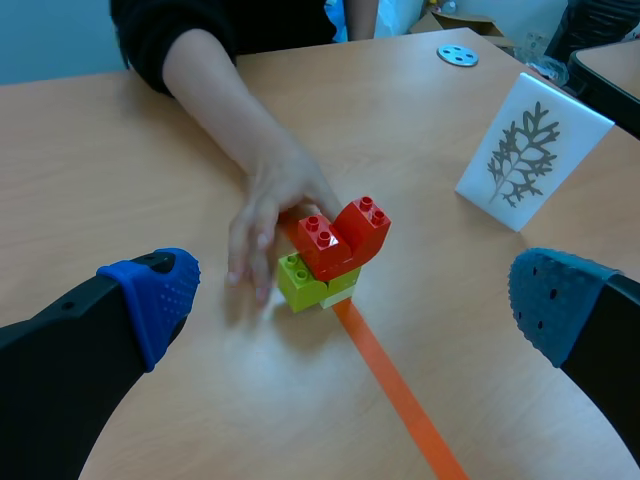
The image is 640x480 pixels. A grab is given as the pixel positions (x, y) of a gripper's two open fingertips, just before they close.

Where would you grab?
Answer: [[322, 209], [373, 273]]

